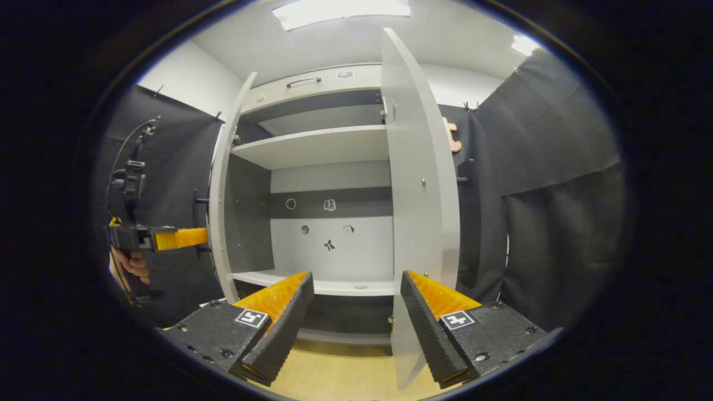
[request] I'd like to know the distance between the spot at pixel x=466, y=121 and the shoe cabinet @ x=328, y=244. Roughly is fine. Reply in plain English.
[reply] Straight-line distance, the spot at pixel x=466, y=121 to the shoe cabinet @ x=328, y=244: 118 cm.
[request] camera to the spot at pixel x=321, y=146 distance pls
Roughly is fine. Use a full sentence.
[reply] The distance between the lens and the spot at pixel x=321, y=146 is 48 cm.
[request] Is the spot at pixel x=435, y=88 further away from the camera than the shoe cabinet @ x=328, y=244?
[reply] Yes.
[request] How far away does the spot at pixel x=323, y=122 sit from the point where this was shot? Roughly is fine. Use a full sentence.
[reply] The camera is separated from the spot at pixel x=323, y=122 by 59 cm.
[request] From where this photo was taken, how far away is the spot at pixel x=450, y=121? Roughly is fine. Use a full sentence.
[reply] The camera's distance to the spot at pixel x=450, y=121 comes out to 91 cm.
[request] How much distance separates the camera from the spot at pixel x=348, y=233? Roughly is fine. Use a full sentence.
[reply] The distance between the lens and the spot at pixel x=348, y=233 is 67 cm.
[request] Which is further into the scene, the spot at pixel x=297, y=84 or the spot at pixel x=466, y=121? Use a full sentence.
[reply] For the spot at pixel x=297, y=84 versus the spot at pixel x=466, y=121, the deeper object is the spot at pixel x=466, y=121.
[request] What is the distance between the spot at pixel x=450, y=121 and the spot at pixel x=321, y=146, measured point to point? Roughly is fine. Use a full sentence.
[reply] The real-world distance between the spot at pixel x=450, y=121 and the spot at pixel x=321, y=146 is approximately 91 cm.
